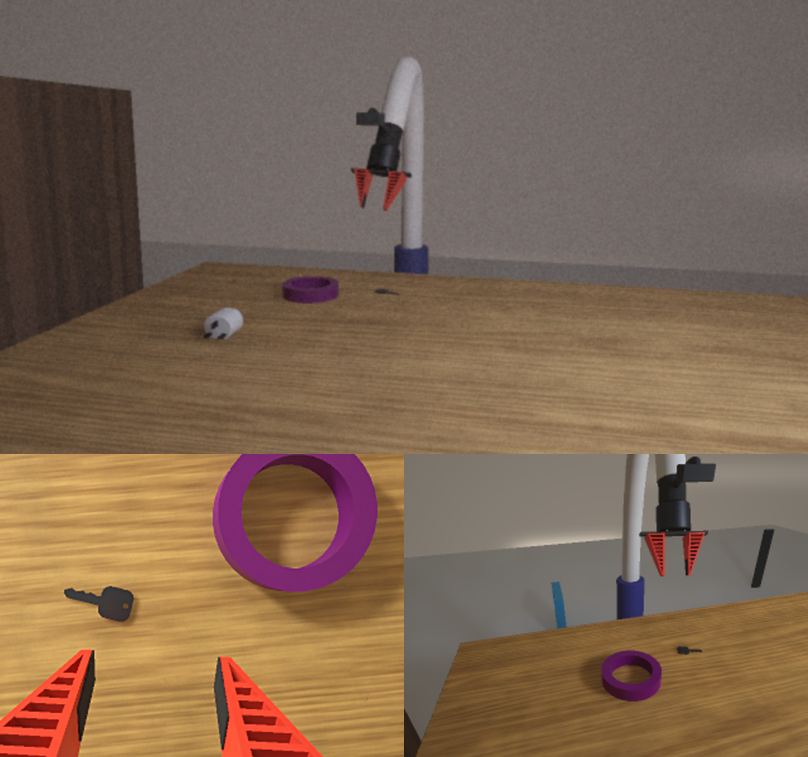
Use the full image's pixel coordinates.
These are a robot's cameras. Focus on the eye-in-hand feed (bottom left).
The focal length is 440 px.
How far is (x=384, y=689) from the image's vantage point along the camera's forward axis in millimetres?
344

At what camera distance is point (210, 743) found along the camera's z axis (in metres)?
0.33

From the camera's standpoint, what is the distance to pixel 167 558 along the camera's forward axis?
0.32 m

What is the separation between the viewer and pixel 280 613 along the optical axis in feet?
1.09

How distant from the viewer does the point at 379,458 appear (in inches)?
13.22

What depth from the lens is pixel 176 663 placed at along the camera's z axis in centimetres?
32.3

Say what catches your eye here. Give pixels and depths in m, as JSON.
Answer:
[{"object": "key", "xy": [106, 601], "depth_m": 0.311}]
